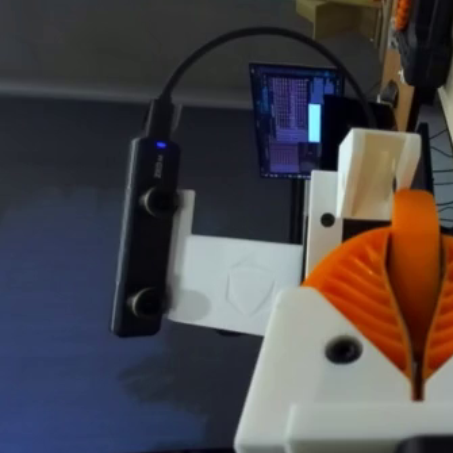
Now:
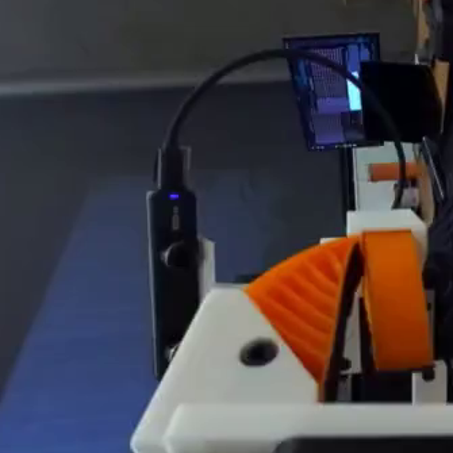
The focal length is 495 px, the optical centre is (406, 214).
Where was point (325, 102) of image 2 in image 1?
[283, 131]
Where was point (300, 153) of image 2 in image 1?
[252, 181]
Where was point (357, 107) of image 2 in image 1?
[316, 139]
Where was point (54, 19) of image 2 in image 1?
[8, 17]
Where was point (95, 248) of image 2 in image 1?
[14, 256]
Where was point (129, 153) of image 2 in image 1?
[68, 162]
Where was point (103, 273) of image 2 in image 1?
[19, 285]
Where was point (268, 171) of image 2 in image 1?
[216, 194]
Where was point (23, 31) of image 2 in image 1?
out of view
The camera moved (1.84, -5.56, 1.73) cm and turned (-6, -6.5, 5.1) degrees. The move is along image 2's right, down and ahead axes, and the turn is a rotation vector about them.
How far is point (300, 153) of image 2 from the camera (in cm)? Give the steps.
Same point in image 1: (252, 181)
Lens distortion: small
Without the rotation = (252, 181) rotated by (6, 6.5, -5.1) degrees = (306, 141)
Disparity in y = 141 - 153 = -12 px
Pixels from centre = 141 - 214 = -73 px
Depth = (focal length × move down - pixels from centre × move ahead) / disparity = (495 × (-5.56) - (-73) × 1.73) / (-12) = (-2752.2 - (-126.29)) / (-12) = -2625.91 / (-12) = 218.8 cm
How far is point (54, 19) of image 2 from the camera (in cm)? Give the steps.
Same point in image 1: (8, 17)
Lens distortion: small
Without the rotation = (8, 17) rotated by (6, 6.5, -5.1) degrees = (62, 7)
Disparity in y = 7 - 19 = -12 px
Pixels from centre = 7 - 214 = -207 px
Depth = (focal length × move down - pixels from centre × move ahead) / disparity = (495 × (-5.56) - (-207) × 1.73) / (-12) = (-2752.2 - (-358.11)) / (-12) = -2394.09 / (-12) = 199.5 cm
